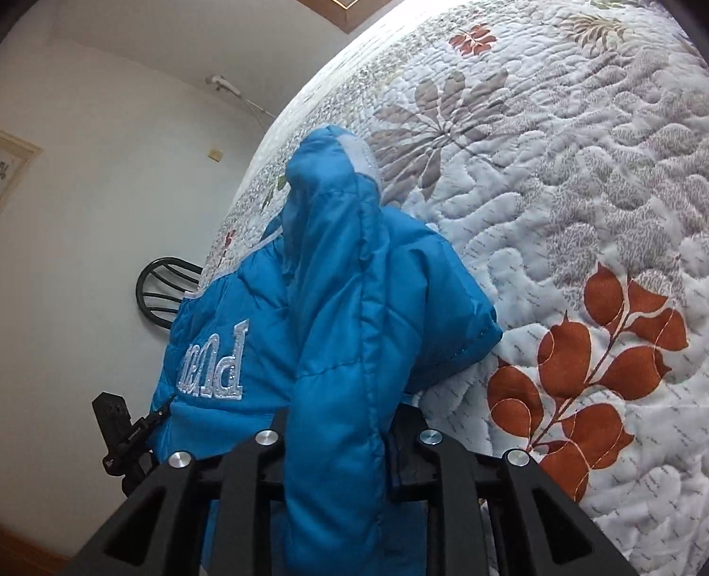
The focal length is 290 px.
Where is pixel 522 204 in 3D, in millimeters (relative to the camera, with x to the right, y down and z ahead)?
(77, -40, 114)

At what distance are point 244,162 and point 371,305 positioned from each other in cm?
199.7

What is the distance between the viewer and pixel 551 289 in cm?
9.2

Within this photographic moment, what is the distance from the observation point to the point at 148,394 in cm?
100.4

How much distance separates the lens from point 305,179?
111mm

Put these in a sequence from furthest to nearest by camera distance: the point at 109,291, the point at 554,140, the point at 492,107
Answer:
the point at 109,291, the point at 492,107, the point at 554,140

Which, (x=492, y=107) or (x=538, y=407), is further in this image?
(x=492, y=107)

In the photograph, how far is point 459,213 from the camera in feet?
0.463

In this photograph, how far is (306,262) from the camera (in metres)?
0.099

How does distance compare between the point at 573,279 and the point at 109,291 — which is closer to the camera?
the point at 573,279

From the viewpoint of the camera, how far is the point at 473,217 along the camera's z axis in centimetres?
13.3

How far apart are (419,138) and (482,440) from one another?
0.652 feet

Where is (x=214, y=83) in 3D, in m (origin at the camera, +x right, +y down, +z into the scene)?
(-0.900, -1.377, 1.402)

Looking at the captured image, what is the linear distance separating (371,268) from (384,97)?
0.294m

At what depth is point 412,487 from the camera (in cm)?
6.2

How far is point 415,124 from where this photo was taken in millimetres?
209

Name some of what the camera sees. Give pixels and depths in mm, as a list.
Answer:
- floral quilt [584, 199]: 89 mm

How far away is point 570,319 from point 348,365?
0.263ft
